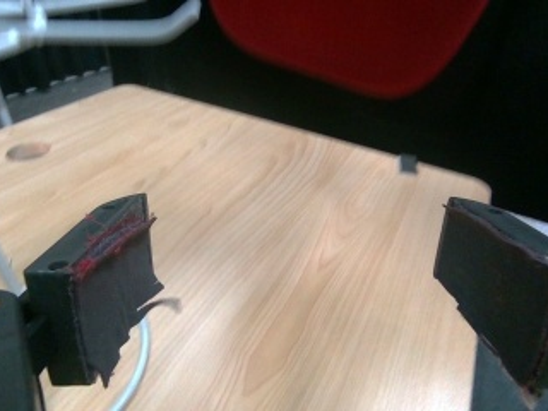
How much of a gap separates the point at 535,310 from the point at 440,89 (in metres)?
1.214

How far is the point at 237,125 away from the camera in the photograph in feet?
1.796

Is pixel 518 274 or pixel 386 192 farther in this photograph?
pixel 386 192

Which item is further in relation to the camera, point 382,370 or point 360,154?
point 360,154

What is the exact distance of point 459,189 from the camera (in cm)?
44.9

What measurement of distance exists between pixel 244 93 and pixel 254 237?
48.60 inches

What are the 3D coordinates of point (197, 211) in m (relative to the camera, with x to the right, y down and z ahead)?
(-0.078, 0.006, 0.376)

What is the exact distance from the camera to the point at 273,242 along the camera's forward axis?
1.141ft

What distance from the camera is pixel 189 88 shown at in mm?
1598

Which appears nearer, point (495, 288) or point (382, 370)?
point (495, 288)

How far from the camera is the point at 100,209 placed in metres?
0.087

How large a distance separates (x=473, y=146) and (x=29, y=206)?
119.5cm

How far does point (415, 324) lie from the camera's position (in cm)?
28.5

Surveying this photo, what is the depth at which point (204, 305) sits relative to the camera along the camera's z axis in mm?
283

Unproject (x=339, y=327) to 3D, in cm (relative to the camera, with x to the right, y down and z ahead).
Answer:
(4.9, 9.1, 27.7)

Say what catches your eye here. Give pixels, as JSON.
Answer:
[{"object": "red cap", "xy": [351, 38]}]

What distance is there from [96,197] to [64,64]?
2301 mm

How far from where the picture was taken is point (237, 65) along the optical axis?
1.439m
